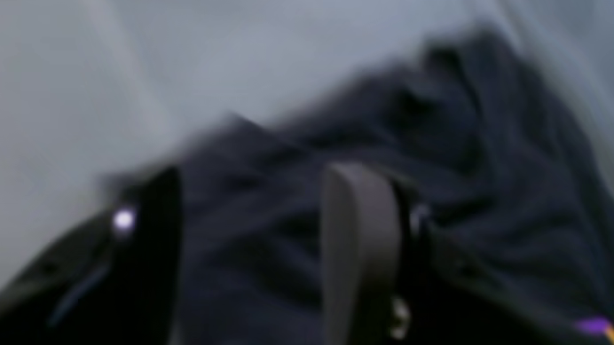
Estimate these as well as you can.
Input: Assess if point (196, 203) is at a larger distance from the camera than point (466, 191). (yes/no)
Output: No.
Input: Could you estimate how far point (187, 165) is from the camera, in centimetres? Leave out the unit.
Output: 21.6
Input: What's the distance to point (591, 23) from the camera position, in centimetres? Leave out the unit.
Output: 34.8
Input: Not the pixel distance, the real one: how far is point (591, 23) from point (547, 263), in centimetres? Leave out the unit.
Output: 18.0
Input: How far off is point (547, 263) from whoever took this picture, in centimetres? Leave out the unit.
Output: 25.9
